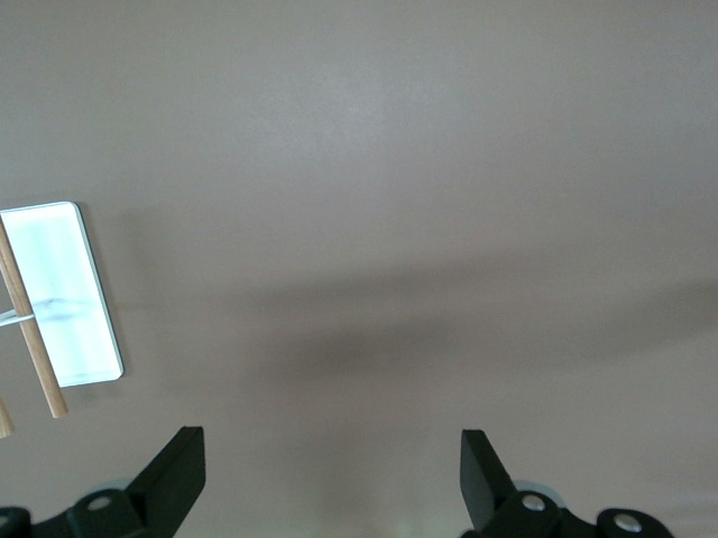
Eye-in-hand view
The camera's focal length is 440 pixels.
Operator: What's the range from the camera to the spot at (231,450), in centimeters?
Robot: 60.2 cm
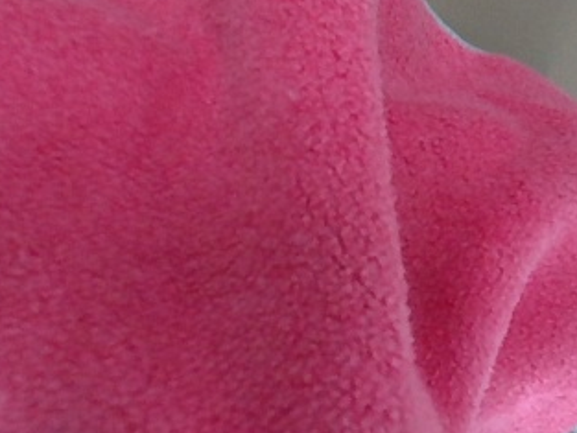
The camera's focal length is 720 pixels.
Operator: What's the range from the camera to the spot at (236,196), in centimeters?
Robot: 11.2 cm
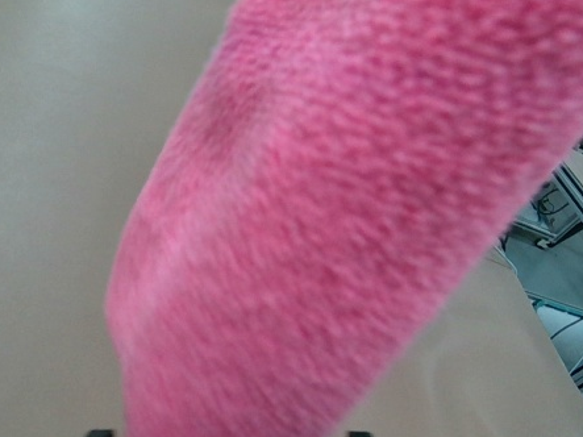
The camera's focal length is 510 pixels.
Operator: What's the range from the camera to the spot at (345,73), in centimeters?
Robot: 10.6 cm
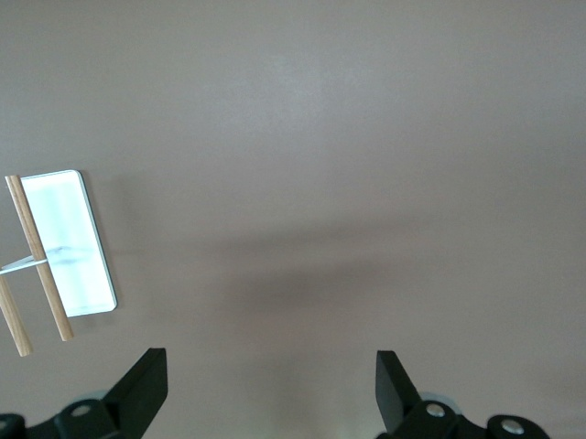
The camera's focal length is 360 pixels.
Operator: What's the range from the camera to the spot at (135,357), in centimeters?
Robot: 60.9 cm
